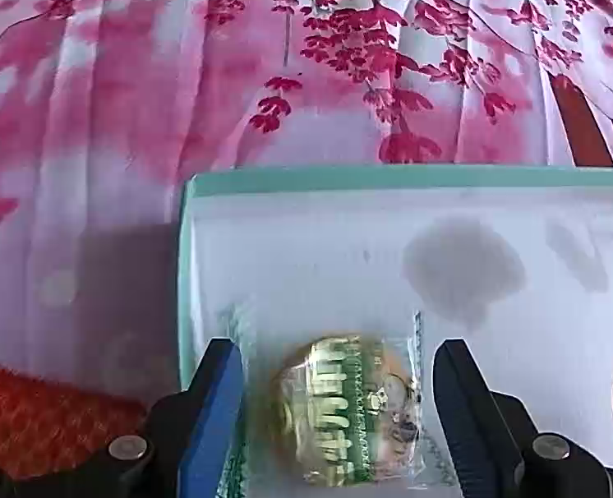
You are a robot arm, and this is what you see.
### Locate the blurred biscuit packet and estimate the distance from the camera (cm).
column 344, row 412, 14.6 centimeters

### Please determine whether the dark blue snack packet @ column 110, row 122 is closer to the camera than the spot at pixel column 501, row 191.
I can't find the dark blue snack packet in this picture.

